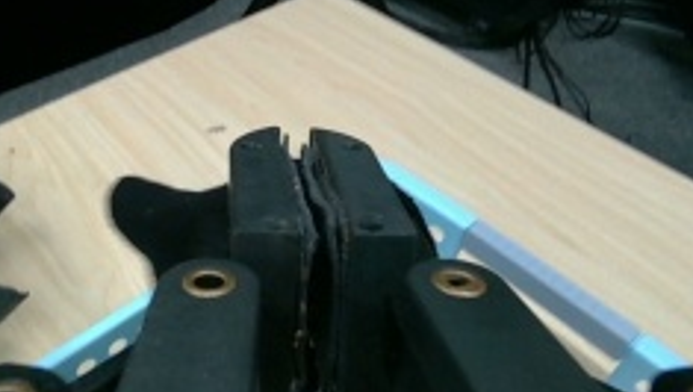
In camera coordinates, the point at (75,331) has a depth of 0.35 m.
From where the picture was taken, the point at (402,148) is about 0.48 m away.
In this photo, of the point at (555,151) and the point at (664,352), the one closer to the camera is the point at (664,352).
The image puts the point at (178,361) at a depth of 0.06 m.
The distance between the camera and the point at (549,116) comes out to 0.52 m.
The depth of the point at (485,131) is 0.50 m.
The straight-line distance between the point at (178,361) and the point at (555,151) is 0.46 m.
